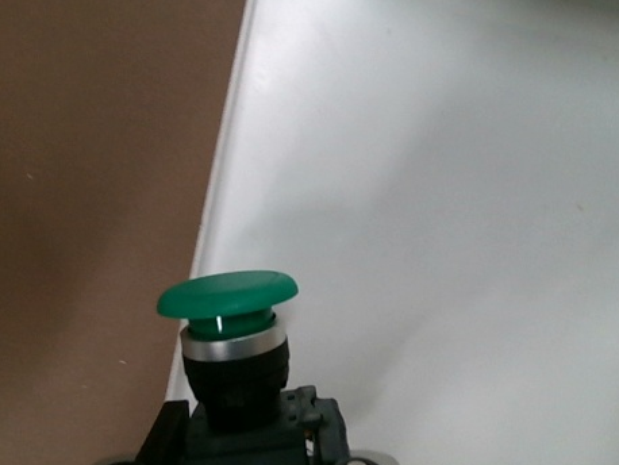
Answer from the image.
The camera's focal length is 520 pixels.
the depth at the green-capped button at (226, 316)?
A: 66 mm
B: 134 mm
B: 134 mm
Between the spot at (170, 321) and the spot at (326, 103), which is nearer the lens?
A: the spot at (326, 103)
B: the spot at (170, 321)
A: the spot at (326, 103)
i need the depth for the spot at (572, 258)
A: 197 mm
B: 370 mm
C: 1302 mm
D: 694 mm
A: 197 mm
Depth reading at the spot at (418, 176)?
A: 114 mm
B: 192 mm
B: 192 mm
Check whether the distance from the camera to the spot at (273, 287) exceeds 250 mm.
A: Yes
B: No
B: No
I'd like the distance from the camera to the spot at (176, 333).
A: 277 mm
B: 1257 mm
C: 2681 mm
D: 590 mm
A: 277 mm
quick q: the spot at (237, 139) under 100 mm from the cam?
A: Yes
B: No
B: No
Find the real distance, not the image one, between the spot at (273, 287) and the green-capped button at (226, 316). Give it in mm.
15 mm.
